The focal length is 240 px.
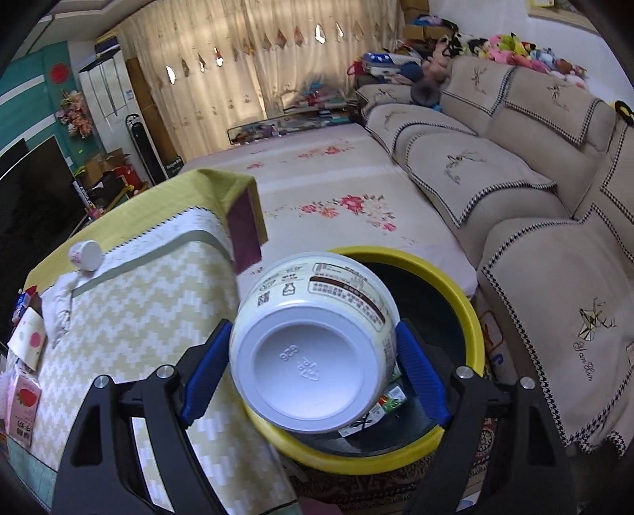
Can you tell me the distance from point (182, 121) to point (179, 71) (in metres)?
0.626

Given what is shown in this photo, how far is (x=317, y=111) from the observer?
82.67 inches

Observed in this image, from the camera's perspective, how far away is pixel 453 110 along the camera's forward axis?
128.9cm

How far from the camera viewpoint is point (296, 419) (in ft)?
0.279

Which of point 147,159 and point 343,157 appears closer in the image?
point 343,157

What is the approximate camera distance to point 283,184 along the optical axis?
1.393m

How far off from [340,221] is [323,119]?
5.104ft

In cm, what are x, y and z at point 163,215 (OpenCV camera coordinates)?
(-22.6, -6.7, 31.2)

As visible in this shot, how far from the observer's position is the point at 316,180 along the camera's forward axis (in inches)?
53.64

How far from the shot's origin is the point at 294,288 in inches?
3.69

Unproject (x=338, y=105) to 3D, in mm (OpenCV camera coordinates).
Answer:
(235, -1508, 2031)

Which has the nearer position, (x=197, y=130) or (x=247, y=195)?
(x=247, y=195)

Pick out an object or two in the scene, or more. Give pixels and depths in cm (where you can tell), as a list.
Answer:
- yellow-rimmed bin [472, 317]: 19.4 cm
- beige sofa [515, 206]: 59.1 cm
- table [131, 285]: 23.2 cm
- small bottle [85, 256]
- white bottle [313, 349]: 8.8 cm

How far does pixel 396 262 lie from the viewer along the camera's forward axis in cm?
26.5

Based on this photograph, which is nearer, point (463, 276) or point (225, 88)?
point (463, 276)

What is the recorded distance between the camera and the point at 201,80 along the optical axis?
1.876 metres

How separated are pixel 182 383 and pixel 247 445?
0.119 metres

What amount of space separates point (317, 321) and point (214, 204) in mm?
321
